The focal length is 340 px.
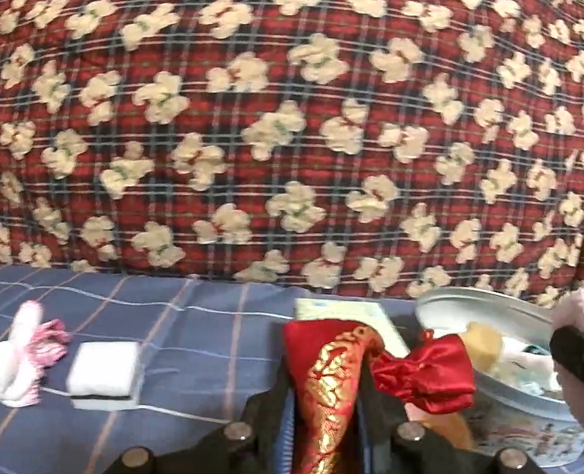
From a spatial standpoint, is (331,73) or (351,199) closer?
(331,73)

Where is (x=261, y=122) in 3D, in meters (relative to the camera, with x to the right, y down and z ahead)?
(-0.041, -0.148, 0.419)

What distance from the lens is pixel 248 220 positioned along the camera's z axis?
45.6cm

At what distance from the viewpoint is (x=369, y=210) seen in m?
0.476

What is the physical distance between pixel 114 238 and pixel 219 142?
0.672 ft

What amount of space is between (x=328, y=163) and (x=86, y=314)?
36.3cm

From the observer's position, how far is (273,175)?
444 mm

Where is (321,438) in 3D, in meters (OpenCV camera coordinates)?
(0.007, 0.055, 0.080)

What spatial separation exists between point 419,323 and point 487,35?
0.480 meters

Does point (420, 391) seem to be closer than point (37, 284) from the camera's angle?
Yes

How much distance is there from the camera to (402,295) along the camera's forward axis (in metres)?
0.532

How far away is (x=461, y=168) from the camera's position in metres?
0.480

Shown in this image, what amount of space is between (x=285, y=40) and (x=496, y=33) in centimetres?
35.0

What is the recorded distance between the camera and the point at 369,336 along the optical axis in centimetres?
11.1

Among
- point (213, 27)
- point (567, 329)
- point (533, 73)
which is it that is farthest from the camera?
point (533, 73)

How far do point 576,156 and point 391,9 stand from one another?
18.72 inches

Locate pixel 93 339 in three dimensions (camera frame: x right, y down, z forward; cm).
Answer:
(-20.6, 9.6, 28.9)

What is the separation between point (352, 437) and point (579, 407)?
0.118 m

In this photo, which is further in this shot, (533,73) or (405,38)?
(533,73)

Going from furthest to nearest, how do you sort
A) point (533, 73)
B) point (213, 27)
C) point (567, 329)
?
point (533, 73), point (213, 27), point (567, 329)

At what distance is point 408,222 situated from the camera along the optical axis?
19.58 inches

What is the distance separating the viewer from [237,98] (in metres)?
0.406

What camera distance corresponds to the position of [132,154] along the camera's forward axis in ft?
1.346
